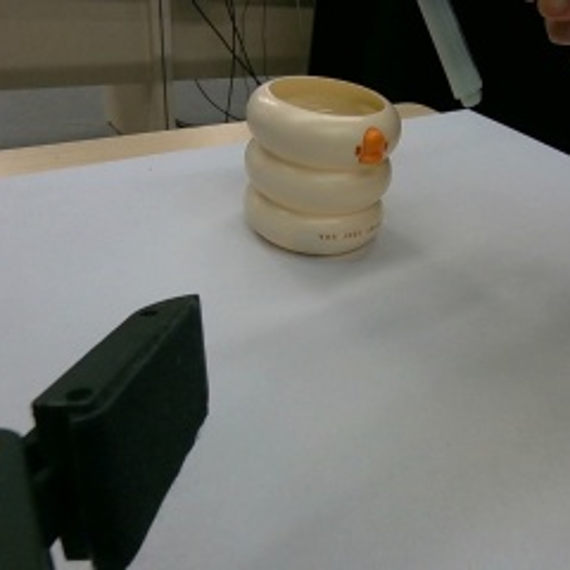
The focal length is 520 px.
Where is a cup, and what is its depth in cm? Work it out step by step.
Pixel: (319, 167)
Opposite edges: (245, 162), (389, 169)
Apparent size = √((389 − 245)² + (169 − 162)²) = 144 px
True size ≈ 9.6 cm
Distance = focal length × true size / apparent size = 520 × 9.6 / 144 = 34.7 cm
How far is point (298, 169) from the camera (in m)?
0.33
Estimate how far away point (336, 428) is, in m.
0.25
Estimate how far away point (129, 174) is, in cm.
41.7
